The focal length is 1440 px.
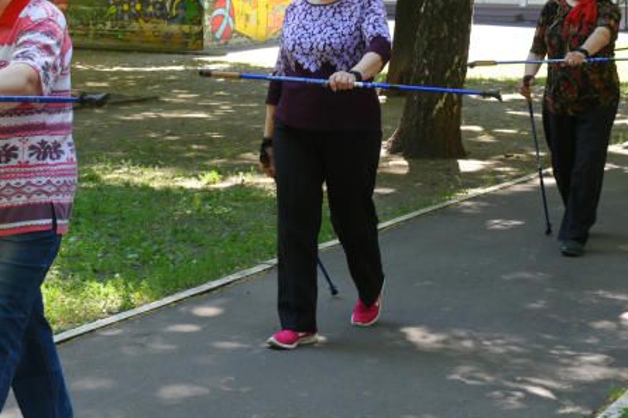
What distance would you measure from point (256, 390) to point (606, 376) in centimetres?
154

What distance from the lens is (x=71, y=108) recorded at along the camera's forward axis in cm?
463

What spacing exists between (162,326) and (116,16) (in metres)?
21.9

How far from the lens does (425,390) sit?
6080mm

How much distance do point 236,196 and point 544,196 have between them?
2.59 metres

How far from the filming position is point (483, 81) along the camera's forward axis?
22.5 m

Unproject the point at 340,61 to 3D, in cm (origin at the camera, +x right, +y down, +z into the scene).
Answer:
(12, -66, 644)

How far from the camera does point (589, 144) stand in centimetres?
882

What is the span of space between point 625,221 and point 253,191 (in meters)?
2.85

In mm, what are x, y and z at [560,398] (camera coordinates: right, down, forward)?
(1009, 776, 6007)

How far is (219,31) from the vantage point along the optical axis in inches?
1113

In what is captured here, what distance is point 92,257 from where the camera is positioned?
8465 millimetres

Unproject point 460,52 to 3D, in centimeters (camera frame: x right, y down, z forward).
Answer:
(133, -142, 1313)

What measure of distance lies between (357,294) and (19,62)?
3687 mm

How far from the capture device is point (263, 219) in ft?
32.7

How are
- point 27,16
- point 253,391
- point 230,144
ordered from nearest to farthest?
point 27,16, point 253,391, point 230,144

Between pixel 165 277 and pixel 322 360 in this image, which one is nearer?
pixel 322 360

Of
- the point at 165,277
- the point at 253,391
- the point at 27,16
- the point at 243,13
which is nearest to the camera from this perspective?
the point at 27,16

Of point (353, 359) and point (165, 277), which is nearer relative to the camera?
point (353, 359)

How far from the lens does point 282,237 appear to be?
6.60 meters

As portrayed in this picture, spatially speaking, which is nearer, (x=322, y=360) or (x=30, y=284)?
(x=30, y=284)

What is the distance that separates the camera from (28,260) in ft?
14.7

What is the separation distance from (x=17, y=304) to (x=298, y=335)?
7.64 ft
